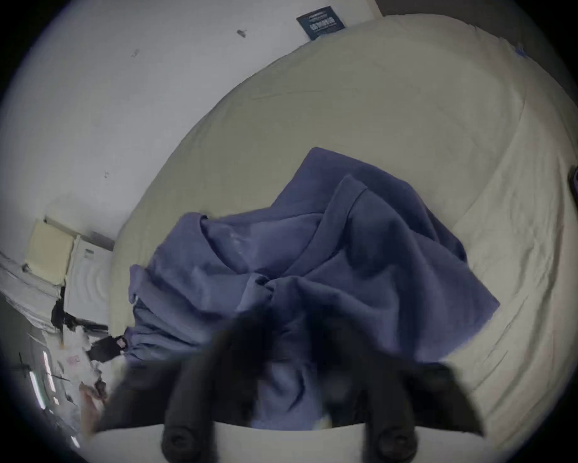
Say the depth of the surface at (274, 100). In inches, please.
Roughly 11.3 in
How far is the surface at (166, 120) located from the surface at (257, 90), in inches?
Roughly 20.2 in
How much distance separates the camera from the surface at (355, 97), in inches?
Roughly 7.1 in
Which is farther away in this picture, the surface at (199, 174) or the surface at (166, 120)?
The surface at (166, 120)
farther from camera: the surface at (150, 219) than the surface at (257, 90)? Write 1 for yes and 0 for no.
1
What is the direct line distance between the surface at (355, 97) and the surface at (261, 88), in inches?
Roughly 12.6 in
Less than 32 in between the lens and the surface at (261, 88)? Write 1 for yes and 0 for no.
1
